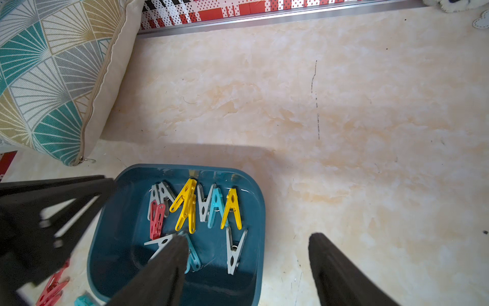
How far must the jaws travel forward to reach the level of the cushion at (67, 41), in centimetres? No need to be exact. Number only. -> 28
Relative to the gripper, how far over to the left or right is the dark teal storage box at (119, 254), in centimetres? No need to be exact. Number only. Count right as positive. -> -20
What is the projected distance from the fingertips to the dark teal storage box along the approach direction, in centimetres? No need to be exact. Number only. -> 11
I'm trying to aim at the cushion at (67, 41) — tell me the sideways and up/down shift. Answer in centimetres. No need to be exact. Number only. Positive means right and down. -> -31, -11
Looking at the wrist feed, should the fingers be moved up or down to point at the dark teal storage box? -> down
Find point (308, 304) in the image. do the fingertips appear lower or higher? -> higher
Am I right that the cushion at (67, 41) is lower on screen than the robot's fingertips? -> no
